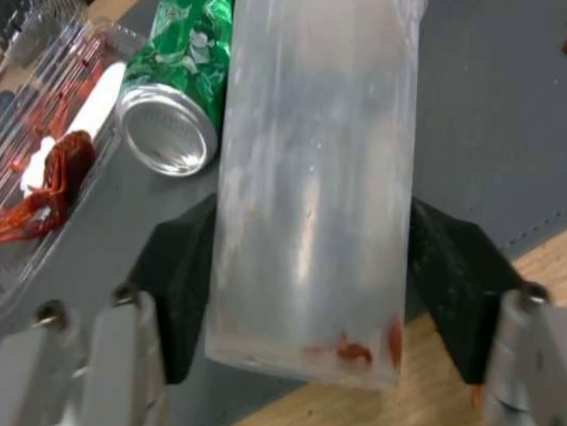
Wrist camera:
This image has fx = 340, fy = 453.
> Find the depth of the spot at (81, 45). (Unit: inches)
Looks like 13.4 in.
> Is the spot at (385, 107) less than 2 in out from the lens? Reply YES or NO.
NO
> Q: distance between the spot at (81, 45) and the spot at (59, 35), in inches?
About 1.3 in.
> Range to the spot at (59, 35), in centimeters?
Its depth is about 35.1 cm.
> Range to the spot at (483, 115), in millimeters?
Approximately 141 mm.
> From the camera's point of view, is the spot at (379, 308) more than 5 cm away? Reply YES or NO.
YES
